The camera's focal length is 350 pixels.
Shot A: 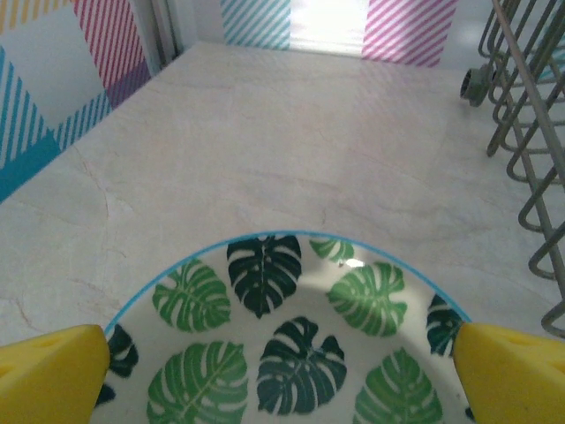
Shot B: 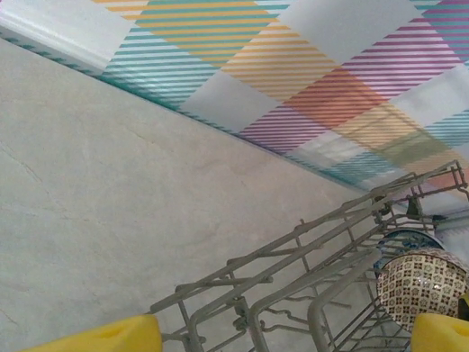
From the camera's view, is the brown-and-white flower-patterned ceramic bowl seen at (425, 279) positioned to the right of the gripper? Yes
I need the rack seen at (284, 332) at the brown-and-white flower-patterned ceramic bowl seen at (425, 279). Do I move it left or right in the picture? Right
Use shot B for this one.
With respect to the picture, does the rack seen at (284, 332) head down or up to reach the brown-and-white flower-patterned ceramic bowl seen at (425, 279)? Up
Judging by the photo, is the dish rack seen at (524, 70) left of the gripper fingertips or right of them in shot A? Right
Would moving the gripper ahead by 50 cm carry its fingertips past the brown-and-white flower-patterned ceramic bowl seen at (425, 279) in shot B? Yes
